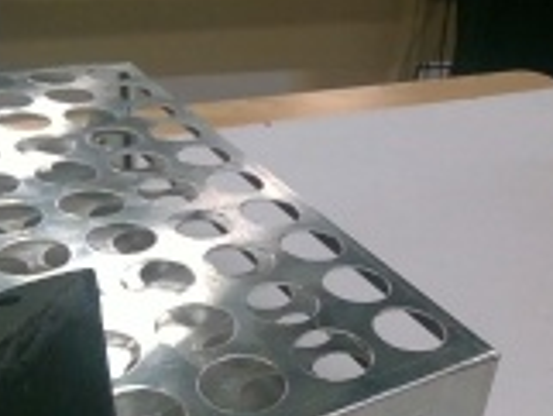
Measured in 3D, the distance from point (x=266, y=146) to point (x=358, y=225) is 11.1cm.
Measured in 3D, the distance from point (x=283, y=104) to point (x=163, y=328) is 45.8cm.
Measured in 3D, the distance from point (x=345, y=49) to point (x=317, y=77) is 10.1cm.
Point (x=358, y=225) is at a depth of 39.6cm.
Between point (x=317, y=77) and point (x=8, y=32), the one lying at greater depth is point (x=317, y=77).
With point (x=163, y=328) set to zero depth, point (x=283, y=104) sits at 44.3cm.
